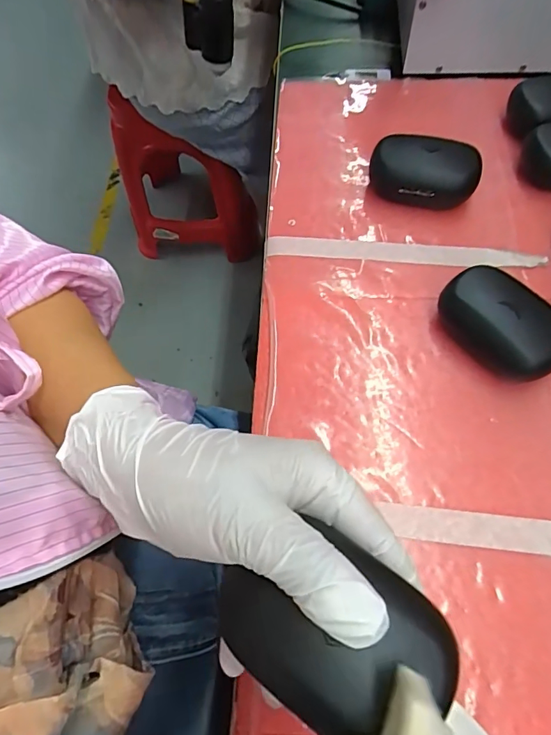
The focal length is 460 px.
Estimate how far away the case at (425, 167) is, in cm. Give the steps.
Opposite edges: (369, 162), (479, 181)
Physical size ≈ 9.2 cm
Size in the image = √((479 − 369)² + (181 − 162)²) = 112 px
Distance = focal length × physical size / size in the image = 460 × 9.2 / 112 = 37.8 cm
